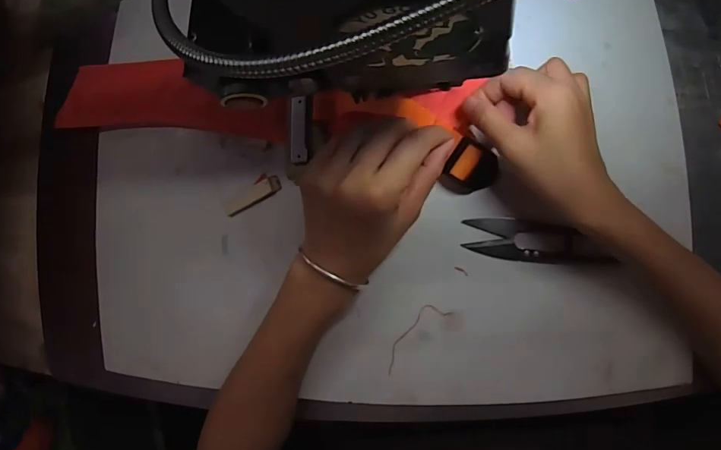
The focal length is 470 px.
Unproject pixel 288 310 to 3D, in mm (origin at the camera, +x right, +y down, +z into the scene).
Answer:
(-49, 57, 310)

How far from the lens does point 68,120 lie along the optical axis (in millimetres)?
438

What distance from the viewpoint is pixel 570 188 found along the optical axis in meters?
0.254

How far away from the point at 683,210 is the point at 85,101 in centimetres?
57.4

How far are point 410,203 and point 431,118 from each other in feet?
0.250

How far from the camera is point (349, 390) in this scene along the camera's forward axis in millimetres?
349

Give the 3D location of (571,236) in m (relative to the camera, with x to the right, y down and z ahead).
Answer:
(0.150, 0.009, 0.309)

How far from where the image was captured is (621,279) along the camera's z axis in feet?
0.959

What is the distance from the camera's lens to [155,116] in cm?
41.1

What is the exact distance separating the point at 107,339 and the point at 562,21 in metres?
0.512

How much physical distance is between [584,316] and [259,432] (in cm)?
25.2

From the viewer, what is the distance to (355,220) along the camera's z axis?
0.272 m

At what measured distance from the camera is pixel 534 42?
0.326m

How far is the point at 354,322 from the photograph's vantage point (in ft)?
1.158

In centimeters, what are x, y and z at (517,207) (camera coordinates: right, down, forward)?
(11.1, -1.2, 31.9)

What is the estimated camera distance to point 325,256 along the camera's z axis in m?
0.297
